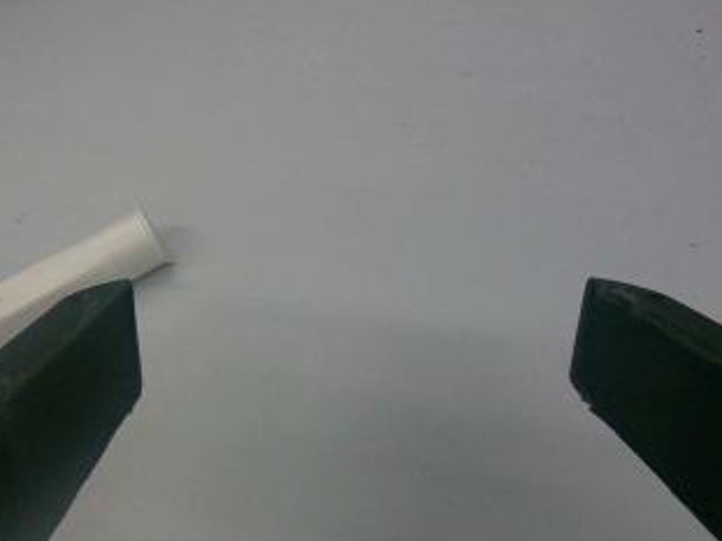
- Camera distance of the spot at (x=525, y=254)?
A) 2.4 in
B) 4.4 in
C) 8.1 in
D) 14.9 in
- C
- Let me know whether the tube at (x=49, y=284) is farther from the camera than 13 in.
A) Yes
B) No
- B
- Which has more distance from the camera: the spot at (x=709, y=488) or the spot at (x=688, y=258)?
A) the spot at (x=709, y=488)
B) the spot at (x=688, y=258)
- B
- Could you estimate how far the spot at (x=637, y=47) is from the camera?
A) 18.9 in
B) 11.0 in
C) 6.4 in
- B
